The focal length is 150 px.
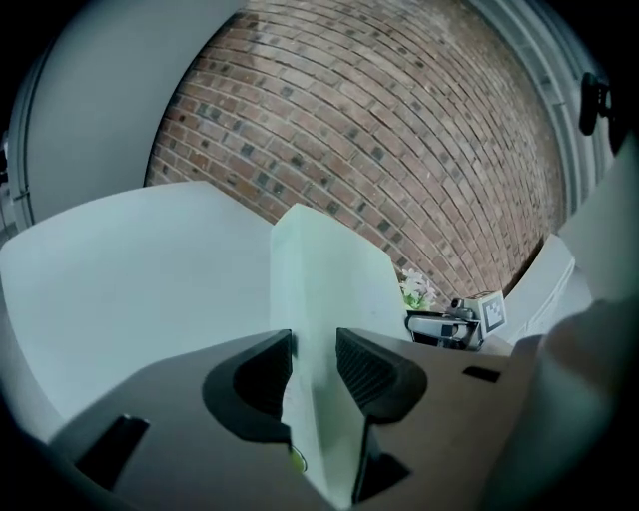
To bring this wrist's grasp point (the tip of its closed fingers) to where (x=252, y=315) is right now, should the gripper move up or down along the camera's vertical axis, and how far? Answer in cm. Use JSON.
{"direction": "down", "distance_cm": 4.7}

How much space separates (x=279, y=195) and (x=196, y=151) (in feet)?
1.283

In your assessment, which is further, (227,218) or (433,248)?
(433,248)

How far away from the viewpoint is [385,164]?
43.5cm

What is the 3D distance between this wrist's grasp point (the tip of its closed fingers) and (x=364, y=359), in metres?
0.040

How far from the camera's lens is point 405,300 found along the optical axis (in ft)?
1.659

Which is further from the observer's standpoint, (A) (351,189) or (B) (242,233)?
(A) (351,189)

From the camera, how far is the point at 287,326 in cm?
11.8

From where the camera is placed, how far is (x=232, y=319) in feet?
0.659

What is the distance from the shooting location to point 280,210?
1.707ft

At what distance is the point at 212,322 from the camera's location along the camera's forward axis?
176 mm

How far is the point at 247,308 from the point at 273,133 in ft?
1.709

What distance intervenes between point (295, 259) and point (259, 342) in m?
0.074

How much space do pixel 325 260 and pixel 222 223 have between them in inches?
13.58

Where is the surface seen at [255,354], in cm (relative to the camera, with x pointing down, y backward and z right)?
(5.2, -6.7, -3.3)

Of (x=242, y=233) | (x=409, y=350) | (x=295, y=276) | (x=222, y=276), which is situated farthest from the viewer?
(x=242, y=233)

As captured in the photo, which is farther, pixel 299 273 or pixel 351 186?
pixel 351 186

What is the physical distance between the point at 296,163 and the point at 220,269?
40.0cm

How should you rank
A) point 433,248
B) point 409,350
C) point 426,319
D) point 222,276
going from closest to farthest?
point 409,350 < point 426,319 < point 222,276 < point 433,248

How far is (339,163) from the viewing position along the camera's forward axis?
44.5cm

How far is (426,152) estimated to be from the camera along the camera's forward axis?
1.310 feet

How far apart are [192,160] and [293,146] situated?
0.411 metres

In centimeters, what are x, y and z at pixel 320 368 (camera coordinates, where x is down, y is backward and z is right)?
(9.3, -10.6, 0.3)

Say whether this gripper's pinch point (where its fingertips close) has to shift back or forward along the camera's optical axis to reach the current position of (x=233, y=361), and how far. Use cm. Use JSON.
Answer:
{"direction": "back", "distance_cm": 5.4}

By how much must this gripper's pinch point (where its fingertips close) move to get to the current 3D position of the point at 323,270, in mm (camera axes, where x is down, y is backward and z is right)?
(-39, -30, -2)

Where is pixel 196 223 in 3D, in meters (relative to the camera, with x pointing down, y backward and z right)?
(-0.075, -0.291, -0.282)

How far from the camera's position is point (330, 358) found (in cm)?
11.2
